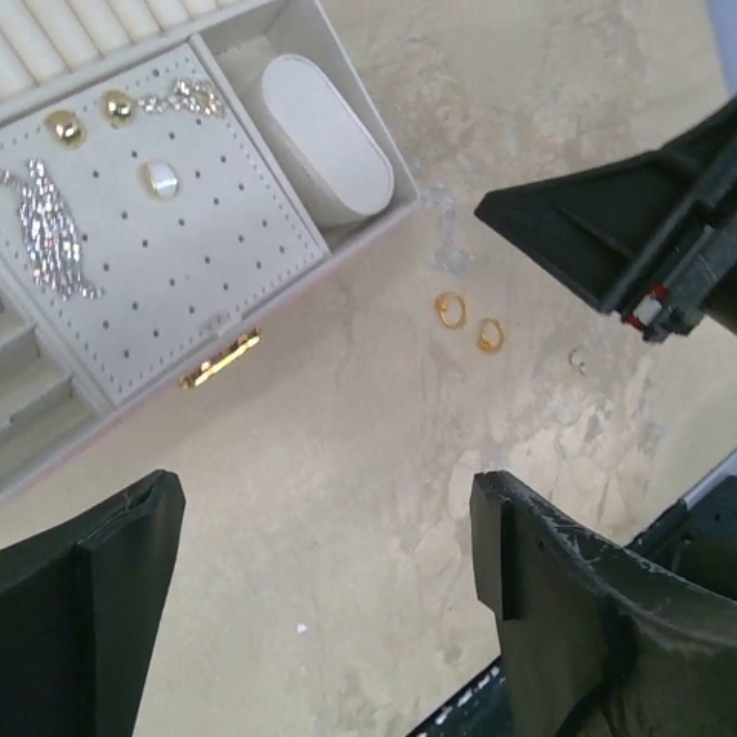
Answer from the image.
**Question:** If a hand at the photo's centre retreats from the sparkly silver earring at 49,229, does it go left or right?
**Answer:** right

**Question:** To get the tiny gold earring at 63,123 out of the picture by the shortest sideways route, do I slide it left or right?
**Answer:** left

